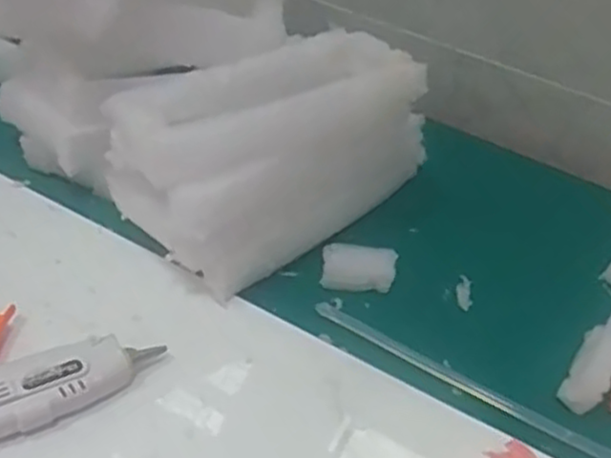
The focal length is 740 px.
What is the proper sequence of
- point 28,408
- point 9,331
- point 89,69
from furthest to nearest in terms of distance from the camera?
point 89,69, point 9,331, point 28,408

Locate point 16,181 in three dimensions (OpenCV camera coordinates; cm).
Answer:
(-20.5, -3.4, 51.6)

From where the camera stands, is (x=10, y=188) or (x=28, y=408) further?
(x=10, y=188)

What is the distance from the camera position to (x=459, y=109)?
68.2 centimetres

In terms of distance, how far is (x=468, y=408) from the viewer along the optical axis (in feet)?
1.483

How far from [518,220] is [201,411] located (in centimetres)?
28.7

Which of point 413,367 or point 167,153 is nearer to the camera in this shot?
point 167,153

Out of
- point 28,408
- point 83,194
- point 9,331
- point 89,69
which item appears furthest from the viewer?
point 83,194

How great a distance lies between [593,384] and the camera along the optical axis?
45.4cm

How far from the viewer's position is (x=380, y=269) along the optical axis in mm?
502

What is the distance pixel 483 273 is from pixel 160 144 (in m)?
0.258

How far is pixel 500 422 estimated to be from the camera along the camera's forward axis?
0.449 meters

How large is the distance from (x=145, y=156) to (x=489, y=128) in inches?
15.17

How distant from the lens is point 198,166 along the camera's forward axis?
40.1 centimetres

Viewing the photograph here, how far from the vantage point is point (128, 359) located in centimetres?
41.2

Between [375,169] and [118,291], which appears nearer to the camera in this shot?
[118,291]

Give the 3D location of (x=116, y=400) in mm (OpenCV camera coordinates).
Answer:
(-104, 95, 406)

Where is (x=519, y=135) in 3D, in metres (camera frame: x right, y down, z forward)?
(0.190, -0.084, 0.668)

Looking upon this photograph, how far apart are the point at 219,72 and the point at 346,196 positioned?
119 mm

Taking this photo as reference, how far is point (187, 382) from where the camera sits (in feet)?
1.380

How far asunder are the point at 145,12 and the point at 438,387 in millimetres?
303

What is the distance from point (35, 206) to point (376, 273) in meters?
0.237

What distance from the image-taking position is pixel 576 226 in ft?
1.869
